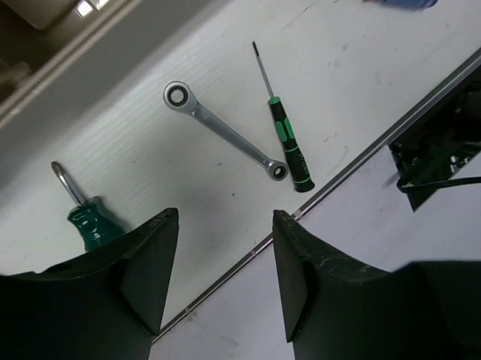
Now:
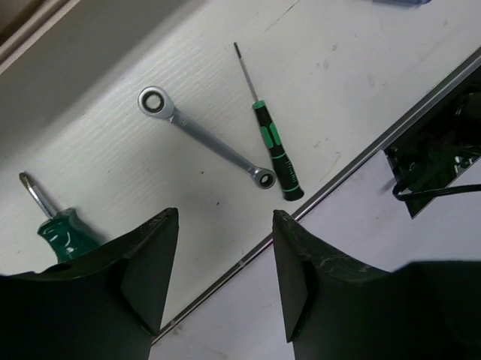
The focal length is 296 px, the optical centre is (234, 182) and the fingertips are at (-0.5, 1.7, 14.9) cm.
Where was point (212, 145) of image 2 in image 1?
[230, 138]
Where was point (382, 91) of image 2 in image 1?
[388, 89]
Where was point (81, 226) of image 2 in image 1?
[107, 213]
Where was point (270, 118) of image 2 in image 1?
[285, 113]
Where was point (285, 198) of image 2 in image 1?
[297, 189]
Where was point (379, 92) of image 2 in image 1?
[385, 90]
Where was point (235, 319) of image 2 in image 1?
[246, 307]
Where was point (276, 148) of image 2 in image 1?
[290, 141]
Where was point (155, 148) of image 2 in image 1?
[178, 140]
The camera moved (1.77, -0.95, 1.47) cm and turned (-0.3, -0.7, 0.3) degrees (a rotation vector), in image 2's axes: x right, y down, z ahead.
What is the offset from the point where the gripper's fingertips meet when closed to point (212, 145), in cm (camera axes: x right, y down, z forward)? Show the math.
Same point in image 1: (230, 138)
Lens distortion: small
Without the rotation = (230, 138) rotated by (0.3, 0.7, -0.3) degrees = (233, 136)
Shift in x = 233 - 212 = 21 px
Pixels from centre = 233 - 234 = -1 px
Depth = (focal length · move right - pixels from centre · move ahead) / shift = (296 · 1.77 - (-1) · 1.47) / 21 = (523.92 - (-1.47)) / 21 = 525.39 / 21 = 25.0 cm
Right of the camera = (x - centre x) · depth / focal length = (212 - 234) · 25.0 / 296 = -1.9 cm
Down from the camera = (y - centre y) · depth / focal length = (145 - 182) · 25.0 / 296 = -3.1 cm
From the fingertips = (right, down, depth) - fingertips = (-1.9, -3.1, 25.0) - (-0.5, 1.7, 14.9) = (-1.4, -4.8, 10.1) cm
If I closed now, would that point be between the fingertips? no
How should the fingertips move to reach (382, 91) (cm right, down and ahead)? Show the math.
Same point in image 1: (388, 89)
Lens distortion: small
Without the rotation = (388, 89) rotated by (0.3, 0.7, -0.3) degrees = (392, 86)
Shift in x = 392 - 382 = 10 px
Pixels from centre = 392 - 234 = 158 px
Depth = (focal length · move right - pixels from centre · move ahead) / shift = (296 · 1.77 - 158 · 1.47) / 10 = (523.92 - 232.26) / 10 = 291.66 / 10 = 29.2 cm
Right of the camera ≈ 14.8 cm
Down from the camera ≈ -9.2 cm
From the fingertips = (right, down, depth) - fingertips = (14.8, -9.2, 29.2) - (-0.5, 1.7, 14.9) = (15.3, -10.9, 14.3) cm
If I closed now, would that point be between the fingertips? no
